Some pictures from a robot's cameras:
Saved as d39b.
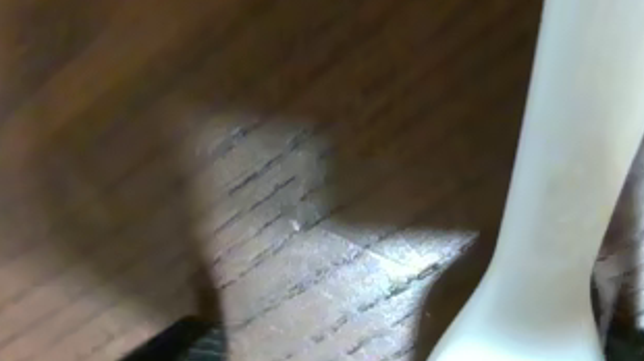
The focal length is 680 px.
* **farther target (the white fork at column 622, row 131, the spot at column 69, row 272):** spot at column 69, row 272
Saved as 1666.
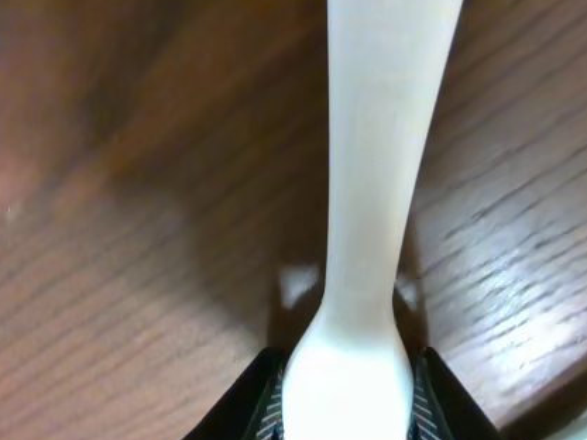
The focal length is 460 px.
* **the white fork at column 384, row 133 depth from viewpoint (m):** 0.07
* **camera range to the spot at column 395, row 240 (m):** 0.08
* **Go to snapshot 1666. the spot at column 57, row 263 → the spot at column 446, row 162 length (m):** 0.08
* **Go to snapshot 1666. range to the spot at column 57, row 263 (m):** 0.10
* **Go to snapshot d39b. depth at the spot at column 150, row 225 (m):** 0.09
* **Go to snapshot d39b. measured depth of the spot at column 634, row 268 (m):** 0.09
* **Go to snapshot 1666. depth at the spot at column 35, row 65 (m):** 0.08
